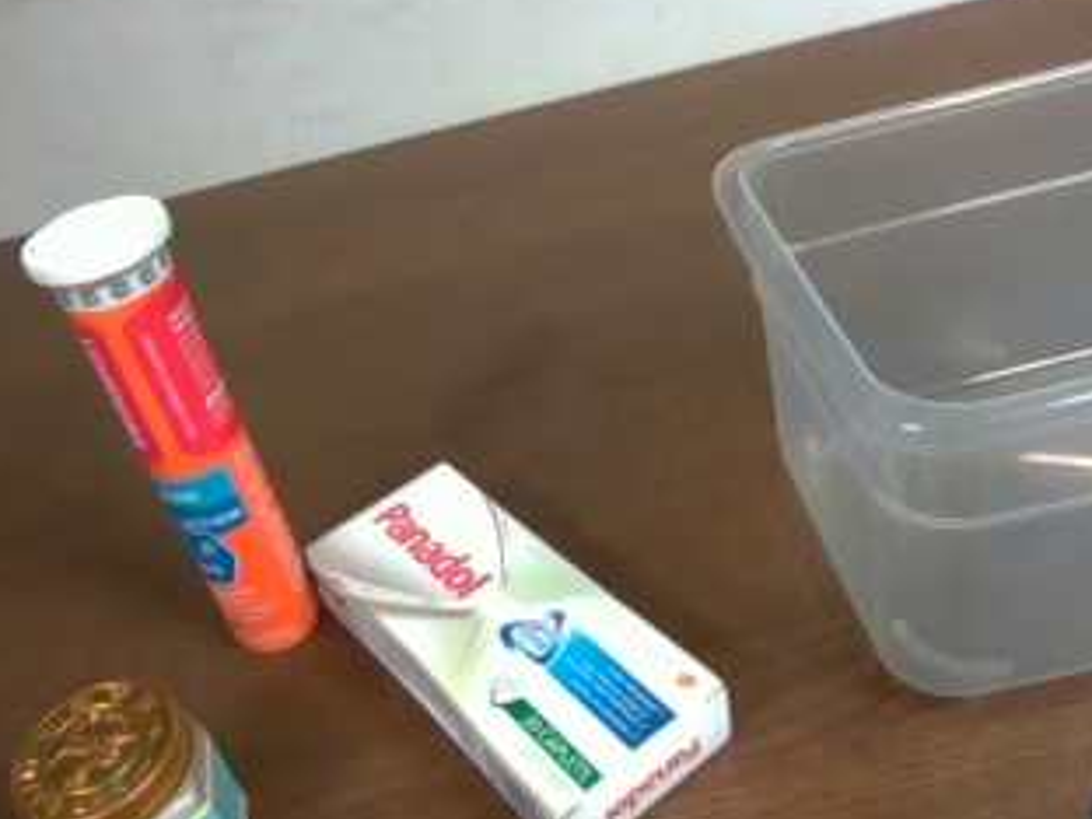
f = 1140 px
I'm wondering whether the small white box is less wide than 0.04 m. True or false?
False.
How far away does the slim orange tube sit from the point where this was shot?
0.256 m.
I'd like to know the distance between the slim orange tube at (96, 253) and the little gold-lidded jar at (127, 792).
0.119 m.
